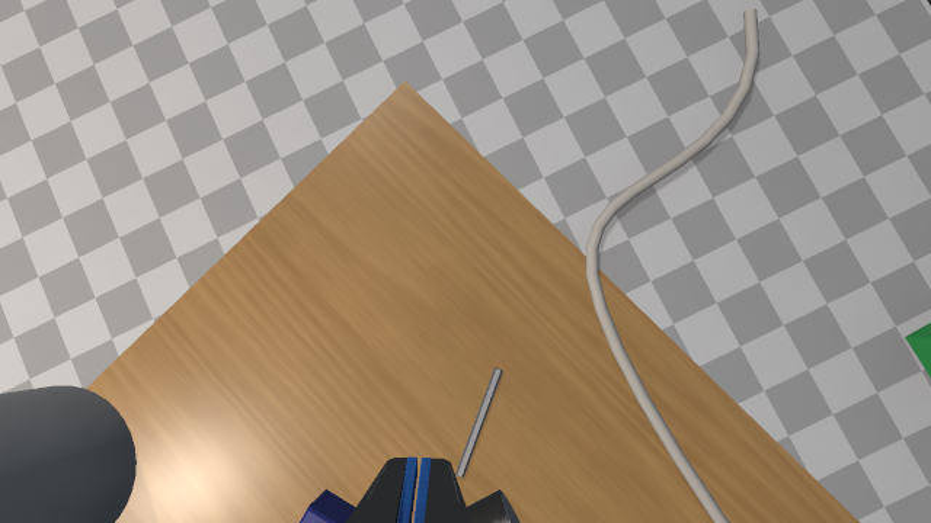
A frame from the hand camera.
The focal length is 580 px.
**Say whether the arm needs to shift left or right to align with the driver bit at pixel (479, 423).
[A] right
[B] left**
A

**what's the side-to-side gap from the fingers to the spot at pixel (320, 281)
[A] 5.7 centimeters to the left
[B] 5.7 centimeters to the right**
A

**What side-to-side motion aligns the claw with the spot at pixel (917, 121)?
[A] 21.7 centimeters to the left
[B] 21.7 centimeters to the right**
B

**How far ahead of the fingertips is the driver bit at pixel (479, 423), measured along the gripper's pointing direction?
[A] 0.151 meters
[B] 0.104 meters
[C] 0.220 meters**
B

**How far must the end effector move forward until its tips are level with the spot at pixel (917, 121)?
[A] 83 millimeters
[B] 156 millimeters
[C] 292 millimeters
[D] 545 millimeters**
B

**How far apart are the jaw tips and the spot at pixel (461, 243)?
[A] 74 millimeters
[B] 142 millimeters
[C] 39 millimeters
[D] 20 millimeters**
B

